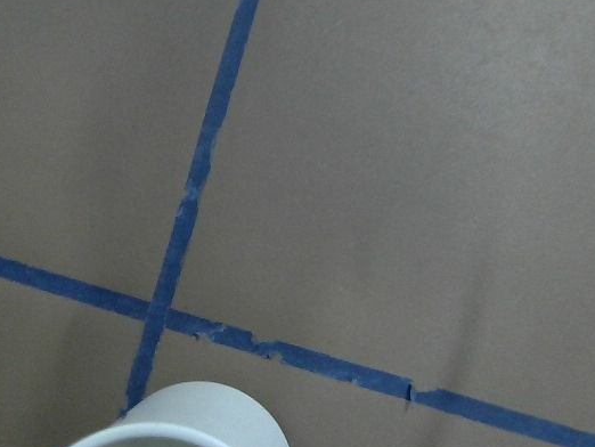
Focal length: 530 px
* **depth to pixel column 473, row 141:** 25.4 centimetres
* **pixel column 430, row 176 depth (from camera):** 25.3 centimetres
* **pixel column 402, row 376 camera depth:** 24.6 centimetres
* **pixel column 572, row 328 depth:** 24.7 centimetres
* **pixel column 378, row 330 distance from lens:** 24.8 centimetres
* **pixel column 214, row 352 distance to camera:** 24.8 centimetres
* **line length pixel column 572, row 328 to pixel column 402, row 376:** 8.1 centimetres
